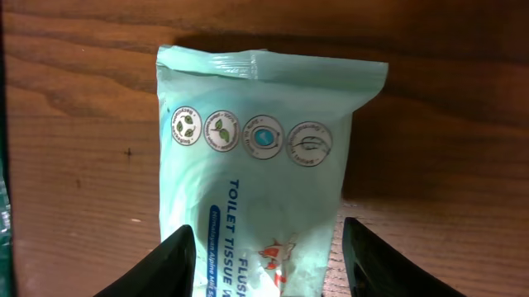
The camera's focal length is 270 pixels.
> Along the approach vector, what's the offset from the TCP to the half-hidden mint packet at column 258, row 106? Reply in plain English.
In the gripper's forward direction, the gap from the tips to the half-hidden mint packet at column 258, row 106 measures 1.5 centimetres.
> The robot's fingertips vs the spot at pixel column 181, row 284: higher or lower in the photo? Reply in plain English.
In the photo, the robot's fingertips appear higher than the spot at pixel column 181, row 284.
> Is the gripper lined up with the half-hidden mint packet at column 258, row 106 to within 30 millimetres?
No
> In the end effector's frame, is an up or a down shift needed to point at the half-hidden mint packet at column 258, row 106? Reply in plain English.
To aim directly at the half-hidden mint packet at column 258, row 106, the end effector must shift, in its own frame, up.
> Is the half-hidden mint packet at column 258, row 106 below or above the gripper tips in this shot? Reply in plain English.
In the shot, the half-hidden mint packet at column 258, row 106 is above the gripper tips.
